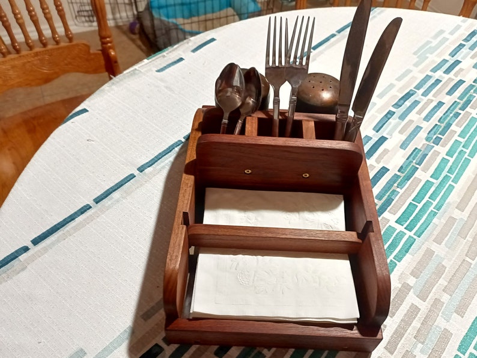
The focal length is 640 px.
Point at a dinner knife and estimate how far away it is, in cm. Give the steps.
Position in the image: (372, 76)
Edge pixels: (346, 140), (396, 17)
Apparent size = sqrt((396 - 346)**2 + (140 - 17)**2) = 133 px
Physical size ~ 15.5 cm
Distance = focal length * physical size / apparent size = 640 * 15.5 / 133 = 74.6 cm
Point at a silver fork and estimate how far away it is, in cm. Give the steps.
Position in the image: (297, 67)
Edge pixels: (286, 135), (304, 17)
Apparent size = sqrt((304 - 286)**2 + (135 - 17)**2) = 119 px
Physical size ~ 14.6 cm
Distance = focal length * physical size / apparent size = 640 * 14.6 / 119 = 78.5 cm
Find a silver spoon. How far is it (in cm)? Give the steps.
Position in the image: (229, 91)
Edge pixels: (223, 133), (233, 63)
Apparent size = sqrt((233 - 223)**2 + (133 - 63)**2) = 71 px
Physical size ~ 8.4 cm
Distance = focal length * physical size / apparent size = 640 * 8.4 / 71 = 75.7 cm
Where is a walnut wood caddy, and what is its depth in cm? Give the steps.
Position in the image: (279, 175)
Edge pixels: (233, 114), (318, 348)
Apparent size = sqrt((318 - 233)**2 + (348 - 114)**2) = 249 px
Physical size ~ 27.9 cm
Distance = focal length * physical size / apparent size = 640 * 27.9 / 249 = 71.7 cm
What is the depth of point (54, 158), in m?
0.863
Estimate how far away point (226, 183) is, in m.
0.776
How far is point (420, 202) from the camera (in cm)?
83.4
